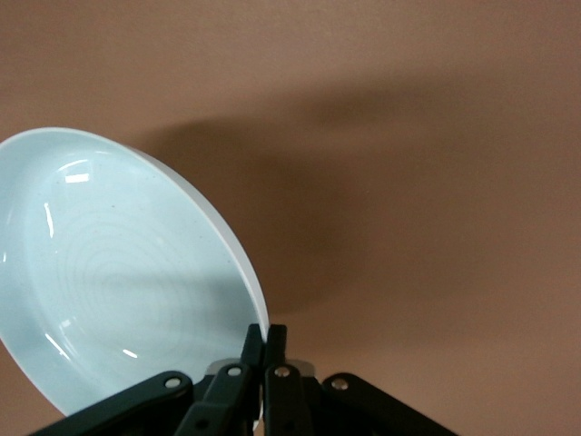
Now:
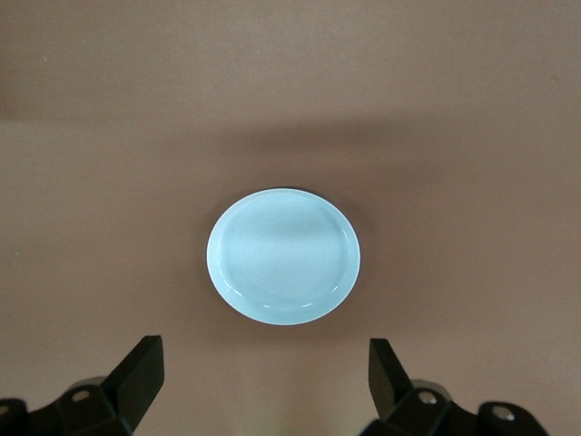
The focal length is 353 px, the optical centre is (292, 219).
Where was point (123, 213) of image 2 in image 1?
hidden
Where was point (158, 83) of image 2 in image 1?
[44, 36]
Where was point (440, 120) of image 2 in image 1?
[467, 53]
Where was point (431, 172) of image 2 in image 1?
[456, 135]
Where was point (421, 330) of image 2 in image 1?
[450, 349]
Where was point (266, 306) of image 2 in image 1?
hidden
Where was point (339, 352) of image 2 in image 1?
hidden
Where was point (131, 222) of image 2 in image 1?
hidden
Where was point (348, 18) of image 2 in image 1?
out of view
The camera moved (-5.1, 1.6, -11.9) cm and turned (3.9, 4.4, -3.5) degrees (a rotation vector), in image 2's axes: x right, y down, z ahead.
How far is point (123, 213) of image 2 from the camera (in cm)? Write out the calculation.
Match in image 1: hidden, so can't triangulate
Depth ≈ 42.1 cm
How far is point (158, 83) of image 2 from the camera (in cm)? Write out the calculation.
Match in image 1: (44, 36)
Lens distortion: small
With the camera's turn undone = (44, 36) rotated by (-3.9, -4.4, 3.5) degrees = (22, 40)
Parallax in x = 22 - 158 = -136 px
Pixels from centre = 22 - 292 = -270 px
Depth = (focal length · move right - pixels from centre · move ahead) / parallax = (353 · (-5.1) - (-270) · (-11.9)) / (-136) = (-1800.3 - 3213) / (-136) = -5013.3 / (-136) = 36.9 cm
